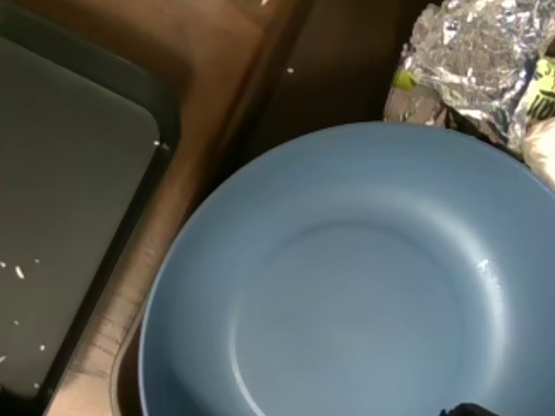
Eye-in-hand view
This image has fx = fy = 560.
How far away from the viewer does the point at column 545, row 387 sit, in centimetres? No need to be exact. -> Approx. 28 centimetres.
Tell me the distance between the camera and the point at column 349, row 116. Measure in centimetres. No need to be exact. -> Approx. 29 centimetres.
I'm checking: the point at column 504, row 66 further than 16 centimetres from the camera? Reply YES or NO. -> YES.
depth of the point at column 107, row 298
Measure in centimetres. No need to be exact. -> Approx. 27 centimetres.
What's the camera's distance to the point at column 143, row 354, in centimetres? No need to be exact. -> Approx. 22 centimetres.
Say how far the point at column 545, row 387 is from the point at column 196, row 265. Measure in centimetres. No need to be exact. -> Approx. 17 centimetres.
